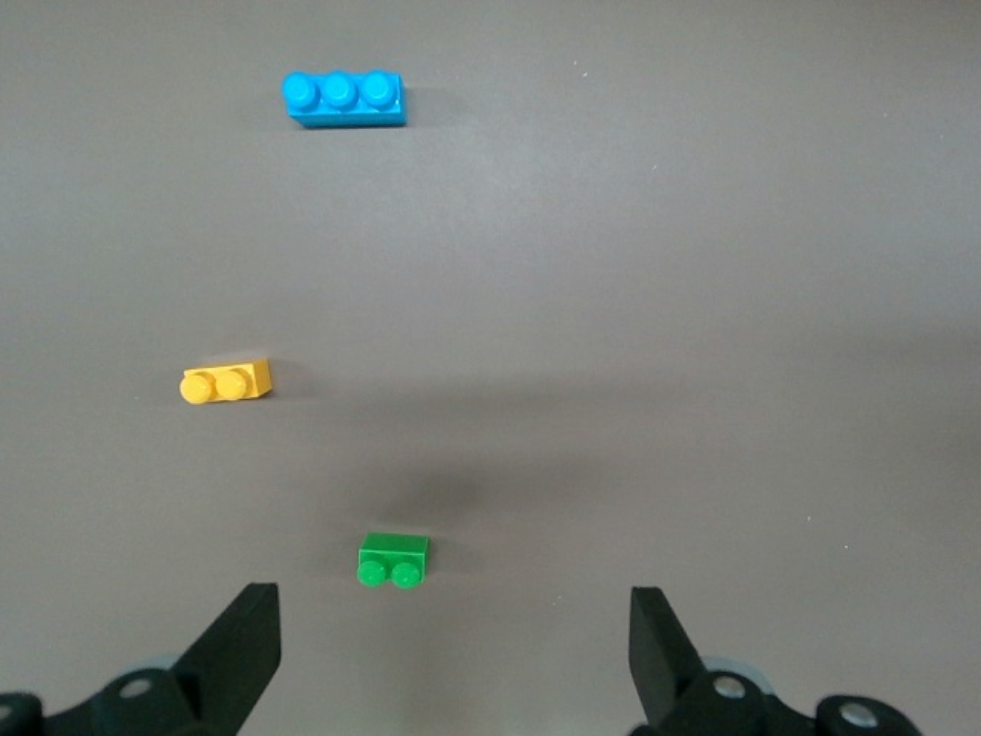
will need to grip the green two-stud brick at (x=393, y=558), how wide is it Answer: 6.2 cm
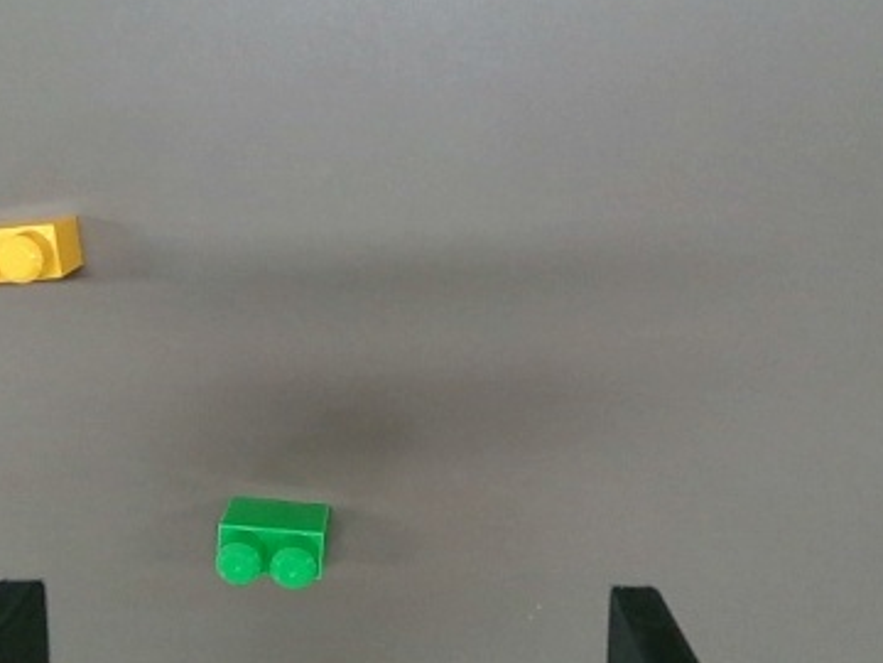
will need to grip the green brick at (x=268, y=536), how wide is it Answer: 6.2 cm
